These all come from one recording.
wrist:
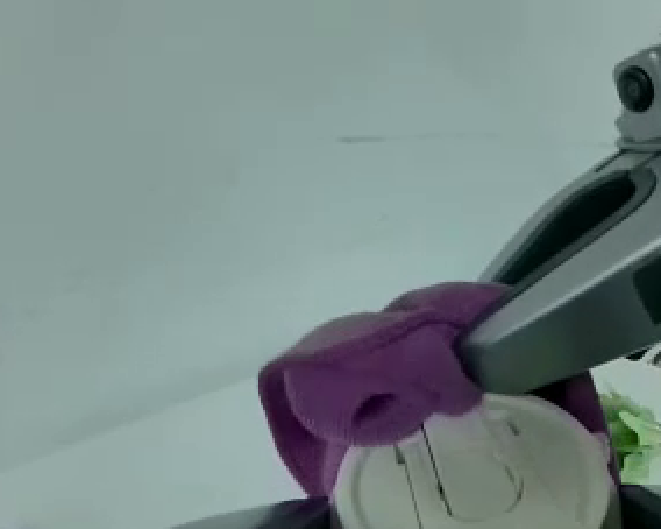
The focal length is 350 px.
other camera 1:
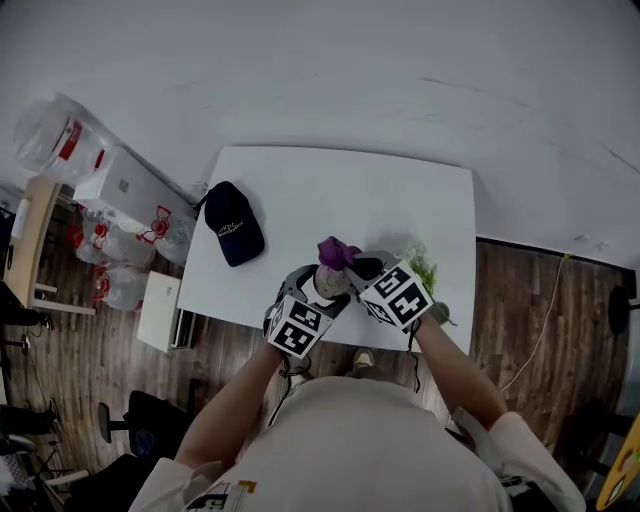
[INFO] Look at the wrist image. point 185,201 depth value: 50 cm
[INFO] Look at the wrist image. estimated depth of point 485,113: 60 cm
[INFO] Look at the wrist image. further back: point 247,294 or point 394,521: Point 247,294
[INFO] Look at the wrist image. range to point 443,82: 57 cm
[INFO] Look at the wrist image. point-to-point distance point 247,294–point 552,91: 72 cm
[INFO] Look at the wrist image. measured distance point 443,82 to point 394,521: 64 cm
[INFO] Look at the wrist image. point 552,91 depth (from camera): 63 cm
